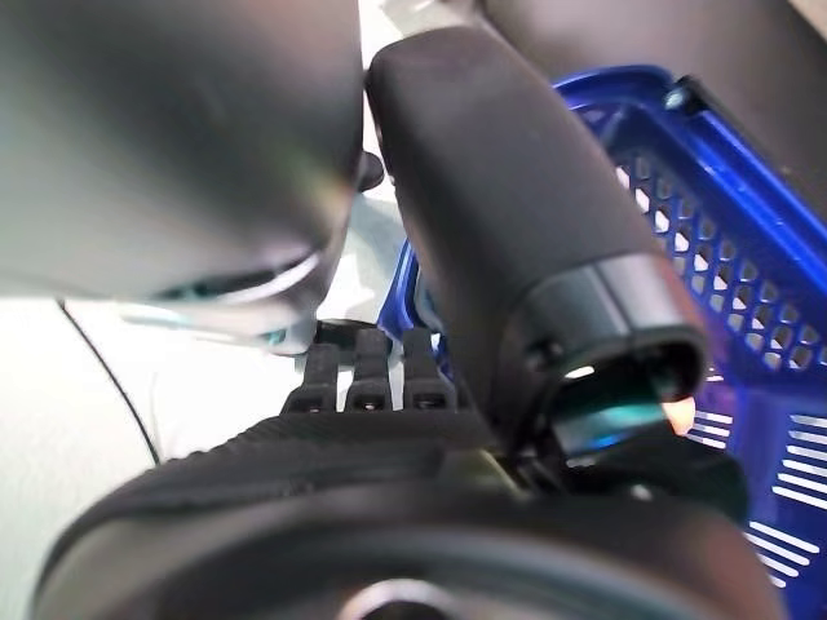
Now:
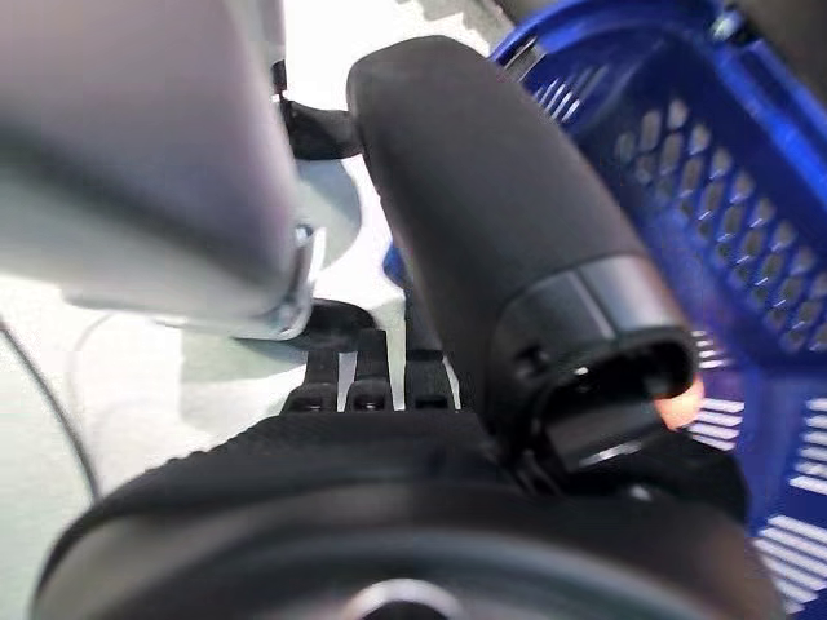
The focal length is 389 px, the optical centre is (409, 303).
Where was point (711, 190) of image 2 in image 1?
[681, 230]
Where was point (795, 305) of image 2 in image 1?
[770, 329]
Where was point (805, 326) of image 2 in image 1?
[781, 348]
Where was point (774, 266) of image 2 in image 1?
[746, 295]
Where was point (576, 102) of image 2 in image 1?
hidden
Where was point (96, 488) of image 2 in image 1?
hidden
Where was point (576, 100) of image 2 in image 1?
hidden
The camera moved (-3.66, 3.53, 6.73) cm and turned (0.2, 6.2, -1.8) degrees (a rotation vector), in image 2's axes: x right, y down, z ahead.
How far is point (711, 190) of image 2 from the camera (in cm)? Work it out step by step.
Match in image 1: (681, 230)
Lens distortion: small
With the camera's turn undone = (681, 230) rotated by (-0.2, -6.2, 1.8) degrees = (624, 244)
Shift in x = 624 − 711 = -87 px
Pixels from centre = 624 − 409 = 215 px
Depth = (focal length × move right − pixels from centre × move ahead) / shift = (389 × (-3.66) − 215 × 6.73) / (-87) = (-1423.74 − 1446.95) / (-87) = -2870.69 / (-87) = 33.0 cm
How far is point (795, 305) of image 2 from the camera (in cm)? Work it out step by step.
Match in image 1: (770, 329)
Lens distortion: small
With the camera's turn undone = (770, 329) rotated by (-0.2, -6.2, 1.8) degrees = (698, 338)
Shift in x = 698 − 795 = -97 px
Pixels from centre = 698 − 409 = 289 px
Depth = (focal length × move right − pixels from centre × move ahead) / shift = (389 × (-3.66) − 289 × 6.73) / (-97) = (-1423.74 − 1944.97) / (-97) = -3368.71 / (-97) = 34.7 cm
